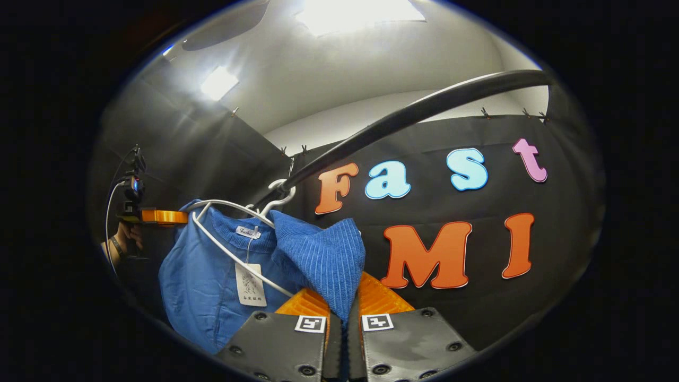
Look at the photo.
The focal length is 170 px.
Question: Range to the point at 319,190? Reply in plain English.
Answer: The point at 319,190 lies at roughly 88.5 centimetres from the camera.

Question: Range to the point at 229,150? Reply in plain English.
Answer: The point at 229,150 lies at roughly 81.5 centimetres from the camera.

Question: Range to the point at 352,161? Reply in plain English.
Answer: The point at 352,161 lies at roughly 88.1 centimetres from the camera.

